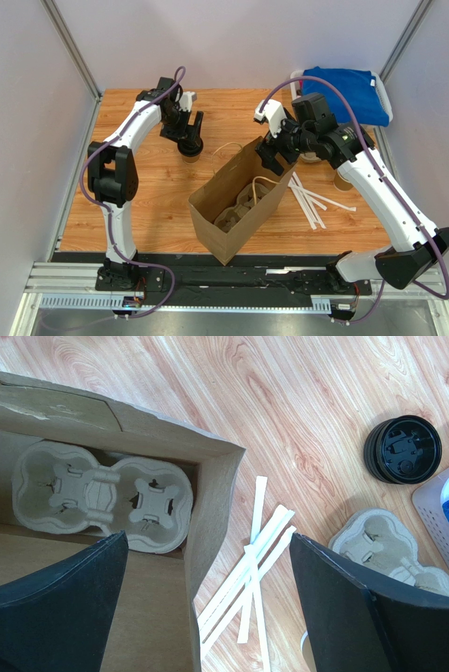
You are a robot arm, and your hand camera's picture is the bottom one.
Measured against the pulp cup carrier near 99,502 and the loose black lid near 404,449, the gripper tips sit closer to the pulp cup carrier.
